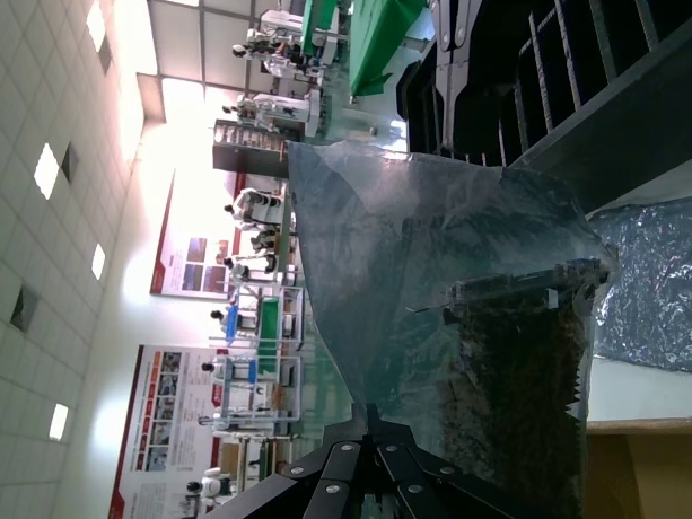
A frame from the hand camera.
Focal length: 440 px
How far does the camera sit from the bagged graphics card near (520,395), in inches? 8.2 in
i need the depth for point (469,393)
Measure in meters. 0.203 m
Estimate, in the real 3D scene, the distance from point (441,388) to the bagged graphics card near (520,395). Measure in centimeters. 4.0 cm
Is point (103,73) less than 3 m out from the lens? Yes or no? no
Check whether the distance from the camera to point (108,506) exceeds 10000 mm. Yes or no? no
